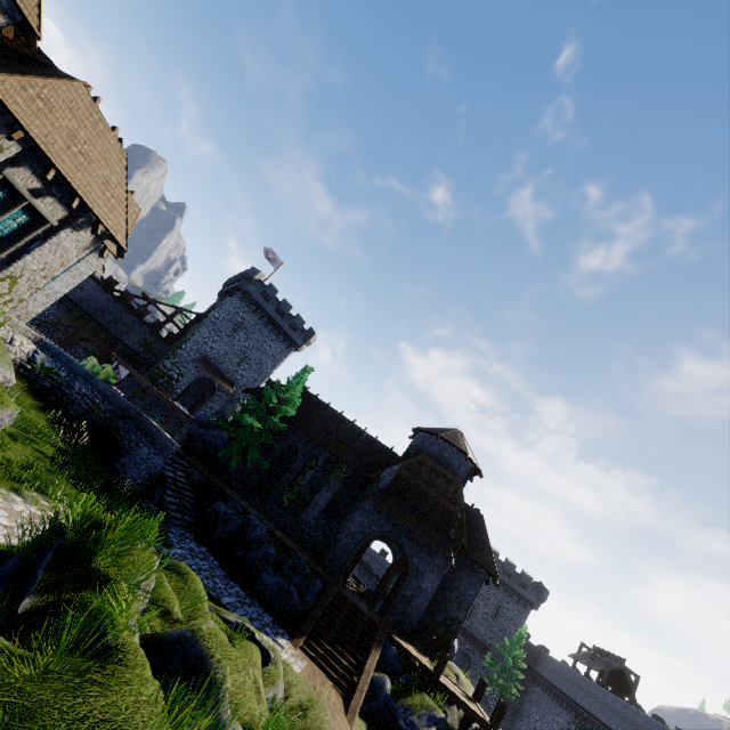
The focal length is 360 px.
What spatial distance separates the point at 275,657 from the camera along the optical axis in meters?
11.6

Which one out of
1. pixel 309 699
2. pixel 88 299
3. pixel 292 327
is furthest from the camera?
pixel 292 327

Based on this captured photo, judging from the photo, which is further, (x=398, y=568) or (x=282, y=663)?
(x=398, y=568)

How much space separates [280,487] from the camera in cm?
2611

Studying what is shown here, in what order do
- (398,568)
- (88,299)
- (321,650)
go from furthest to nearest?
(88,299), (398,568), (321,650)

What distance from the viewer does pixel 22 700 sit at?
128 inches

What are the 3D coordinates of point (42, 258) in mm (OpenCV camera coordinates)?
(-12884, -4264, 14594)

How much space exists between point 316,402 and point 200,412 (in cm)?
1800

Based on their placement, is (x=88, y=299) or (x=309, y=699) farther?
(x=88, y=299)

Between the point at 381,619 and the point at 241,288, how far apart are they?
35.5m

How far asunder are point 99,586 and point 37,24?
61.9 feet

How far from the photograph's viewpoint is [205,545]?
1719 cm

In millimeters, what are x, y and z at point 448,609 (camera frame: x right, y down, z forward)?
(5243, 15302, 22828)

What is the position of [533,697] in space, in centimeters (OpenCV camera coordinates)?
(2120, 4190, 4600)

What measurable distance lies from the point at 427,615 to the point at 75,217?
27.8m

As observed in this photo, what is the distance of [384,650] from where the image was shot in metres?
17.6

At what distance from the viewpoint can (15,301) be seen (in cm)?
1480

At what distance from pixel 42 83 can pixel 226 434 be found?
57.4 feet

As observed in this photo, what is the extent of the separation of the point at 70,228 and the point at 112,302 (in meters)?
26.1

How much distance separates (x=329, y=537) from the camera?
24.5m

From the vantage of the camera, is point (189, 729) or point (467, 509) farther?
point (467, 509)

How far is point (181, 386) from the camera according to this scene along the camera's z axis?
3969 centimetres

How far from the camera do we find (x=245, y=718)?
25.0ft
